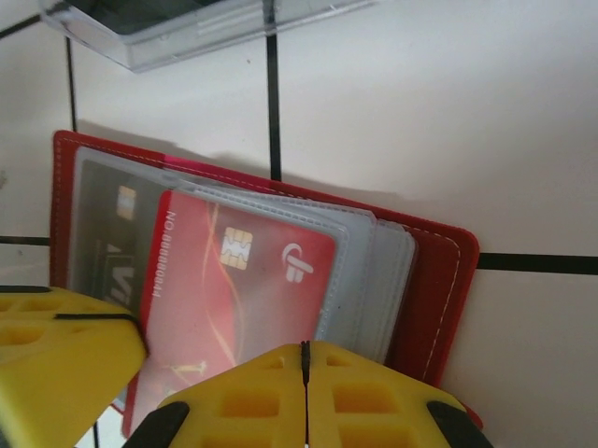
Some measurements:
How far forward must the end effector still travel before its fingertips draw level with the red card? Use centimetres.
1.9 centimeters
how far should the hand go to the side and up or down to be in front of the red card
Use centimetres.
left: 2.0 centimeters, then up: 1.2 centimeters
